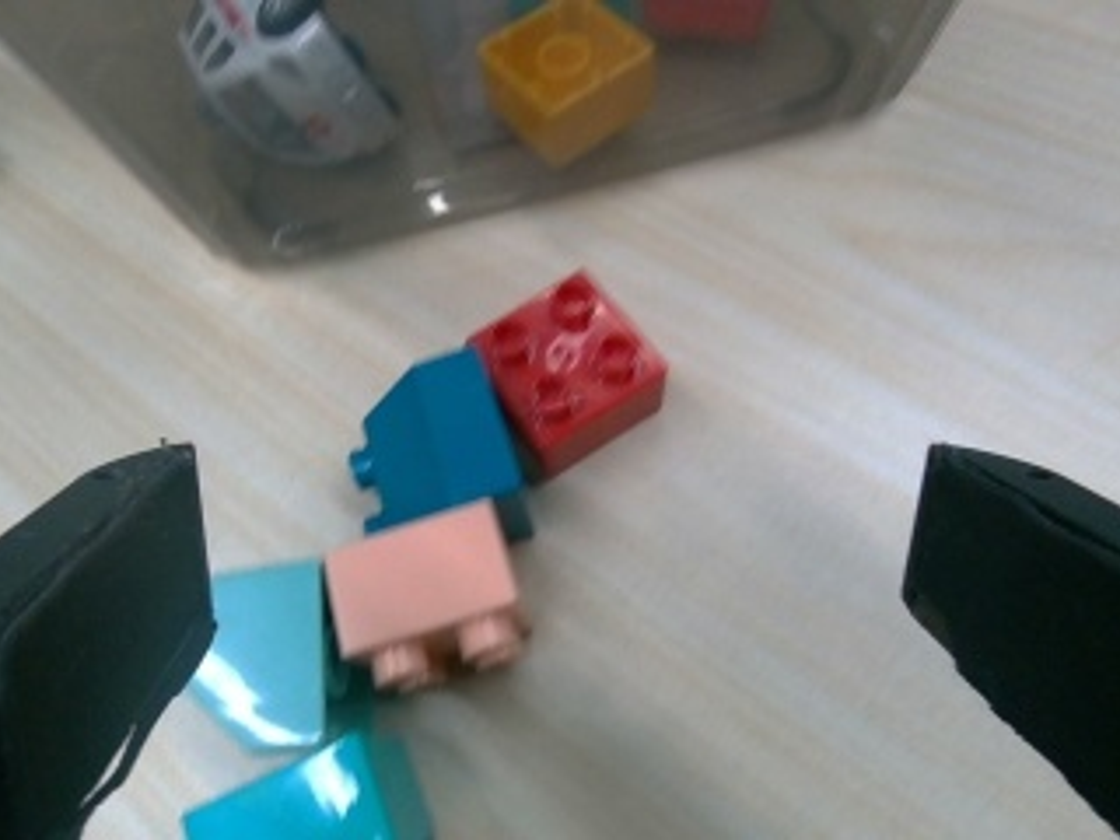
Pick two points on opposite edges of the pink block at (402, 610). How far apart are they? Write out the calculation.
Actual span ≈ 3.1 cm
Edge pixels: (338, 631), (511, 576)
Span in the image = √((511 - 338)² + (631 - 576)²) = 182 px
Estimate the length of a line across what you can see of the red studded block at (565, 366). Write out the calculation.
Actual span ≈ 3.5 cm
Edge pixels: (525, 302), (611, 438)
Span in the image = √((611 - 525)² + (438 - 302)²) = 161 px
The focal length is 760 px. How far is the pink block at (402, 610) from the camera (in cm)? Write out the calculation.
Depth = focal length × actual span / span in the image = 760 × 3.1 / 182 = 12.9 cm
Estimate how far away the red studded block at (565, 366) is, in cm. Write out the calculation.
Depth = focal length × actual span / span in the image = 760 × 3.5 / 161 = 16.5 cm
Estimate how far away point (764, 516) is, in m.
0.160
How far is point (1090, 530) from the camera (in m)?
0.068
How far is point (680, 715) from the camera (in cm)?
14.7
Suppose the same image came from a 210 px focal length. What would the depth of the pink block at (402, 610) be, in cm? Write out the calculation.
Depth = focal length × actual span / span in the image = 210 × 3.1 / 182 = 3.6 cm
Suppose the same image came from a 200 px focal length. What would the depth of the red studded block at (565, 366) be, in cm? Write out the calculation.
Depth = focal length × actual span / span in the image = 200 × 3.5 / 161 = 4.3 cm
